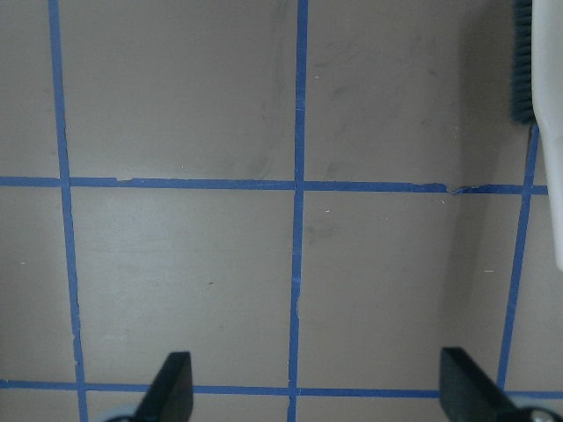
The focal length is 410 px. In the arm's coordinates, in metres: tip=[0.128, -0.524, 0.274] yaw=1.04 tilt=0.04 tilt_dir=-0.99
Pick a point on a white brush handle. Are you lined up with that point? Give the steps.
White brush handle: at (548, 131)
Spot straight below the gripper: (299, 232)
Error right in the picture ≈ 0.221 m
Error up in the picture ≈ 0.100 m
Picture right, in the arm's axes = (cos(yaw), sin(yaw)) = (cos(1.04), sin(1.04)) = (0.506, 0.862)
Picture up, in the arm's axes = (-sin(yaw), cos(yaw)) = (-0.862, 0.506)
Move = error right × picture right + error up × picture up = 0.221 × (0.506, 0.862) + 0.100 × (-0.862, 0.506) = (0.026, 0.241) m
Target = tip + move = (0.128, -0.524) + (0.026, 0.241) = (0.154, -0.283) m
Distance to move = √(0.026² + 0.241²) = 0.242 m
Lined up (within 0.02 m)? 0.242 ≥ 0.02, so no
